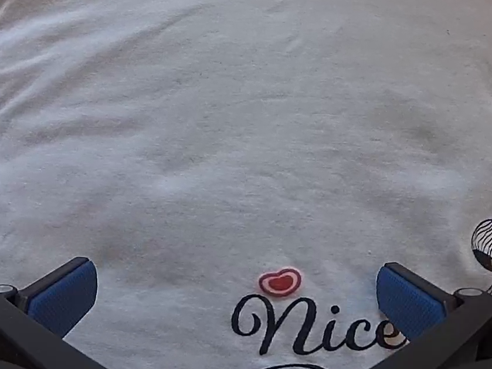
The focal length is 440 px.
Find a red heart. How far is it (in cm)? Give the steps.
Location: (280, 281)
Edges: (260, 289), (301, 278)
Size in the image = sqrt((301 - 260)**2 + (289 - 278)**2) = 42 px
Physical size ~ 1.6 cm
Distance from the camera = focal length * physical size / size in the image = 440 * 1.6 / 42 = 16.8 cm
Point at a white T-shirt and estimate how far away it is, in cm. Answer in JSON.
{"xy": [253, 53], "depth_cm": 19.0}
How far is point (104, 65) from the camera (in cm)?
20.3
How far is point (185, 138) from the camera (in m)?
0.181
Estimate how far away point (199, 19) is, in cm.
20.3
